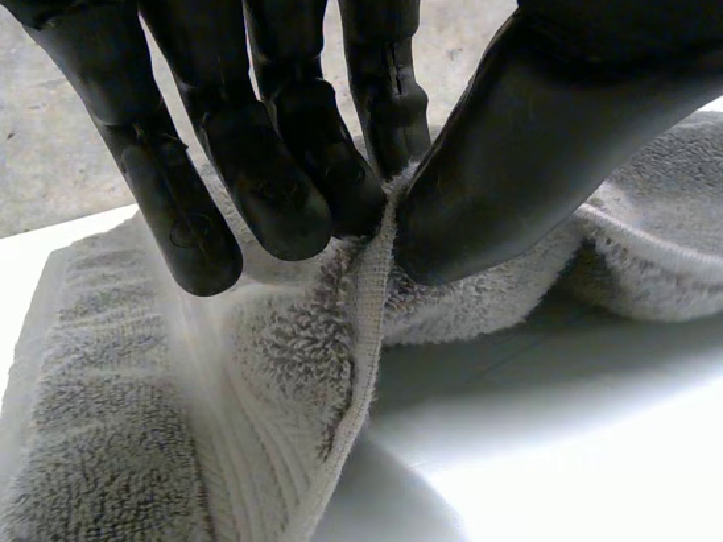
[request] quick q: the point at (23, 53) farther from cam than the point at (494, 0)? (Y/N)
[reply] N
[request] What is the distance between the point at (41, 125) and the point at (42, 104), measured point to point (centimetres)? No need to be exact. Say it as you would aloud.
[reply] Two centimetres
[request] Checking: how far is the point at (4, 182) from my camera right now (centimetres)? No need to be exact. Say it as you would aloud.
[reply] Fifty-four centimetres
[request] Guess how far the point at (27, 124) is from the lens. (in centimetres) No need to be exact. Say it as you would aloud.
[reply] Fifty-four centimetres
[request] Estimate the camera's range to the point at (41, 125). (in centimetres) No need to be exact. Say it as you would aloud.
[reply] Fifty-five centimetres
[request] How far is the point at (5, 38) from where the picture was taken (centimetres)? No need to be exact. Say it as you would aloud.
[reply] Fifty-one centimetres
